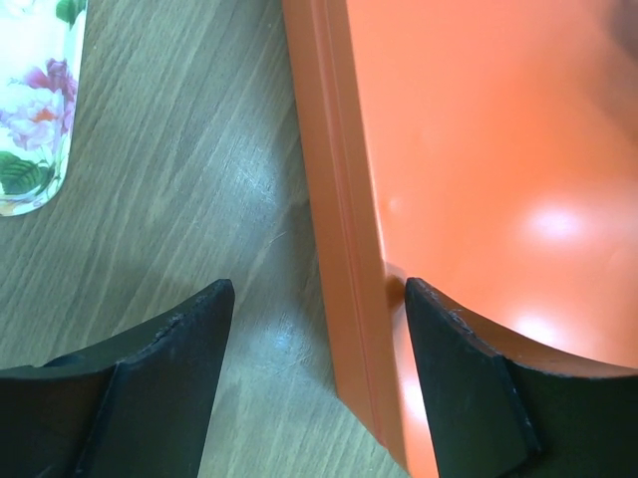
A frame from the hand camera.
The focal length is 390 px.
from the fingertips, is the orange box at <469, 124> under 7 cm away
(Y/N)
N
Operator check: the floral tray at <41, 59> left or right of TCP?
left
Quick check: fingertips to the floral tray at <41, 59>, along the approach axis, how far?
9.2 cm
